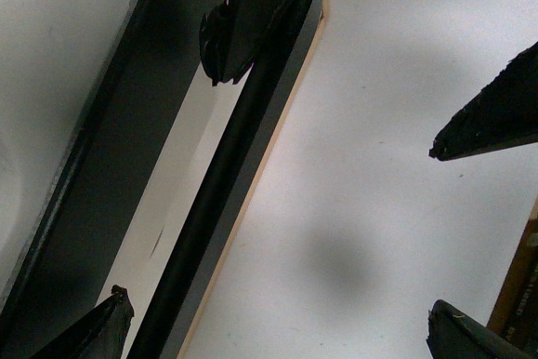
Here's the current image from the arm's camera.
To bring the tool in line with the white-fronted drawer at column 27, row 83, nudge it left.
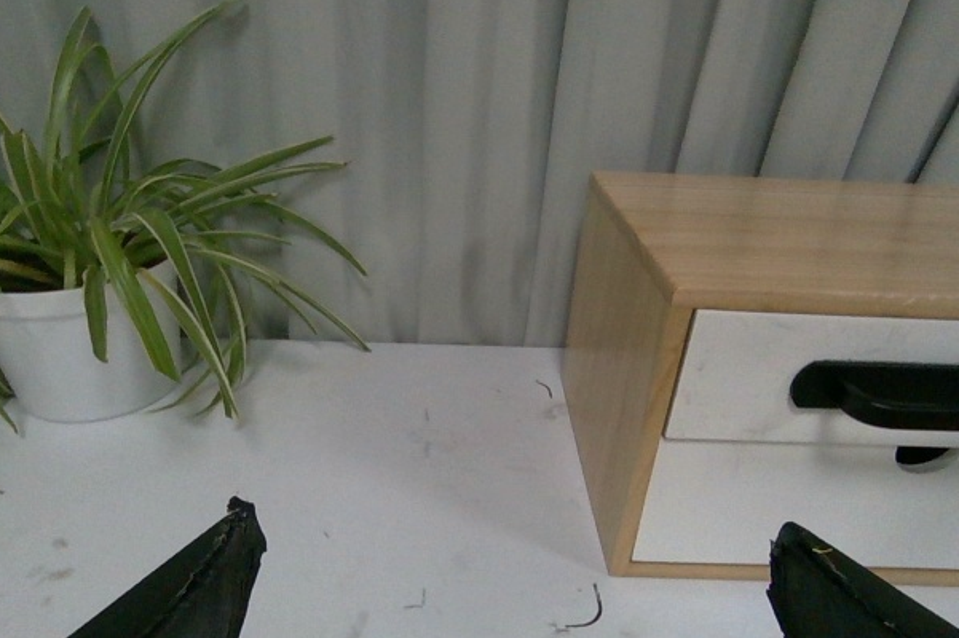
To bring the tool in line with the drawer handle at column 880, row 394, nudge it right.
